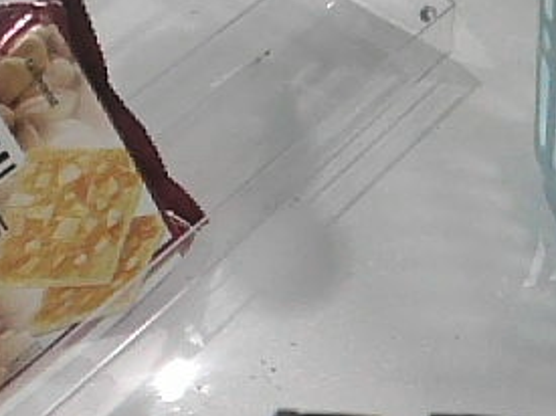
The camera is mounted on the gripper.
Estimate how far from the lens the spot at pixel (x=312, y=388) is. 399 mm.
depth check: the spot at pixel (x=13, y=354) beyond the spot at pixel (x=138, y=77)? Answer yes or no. No.
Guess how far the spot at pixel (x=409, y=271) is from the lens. 430 mm.
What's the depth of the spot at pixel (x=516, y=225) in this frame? 440 mm.
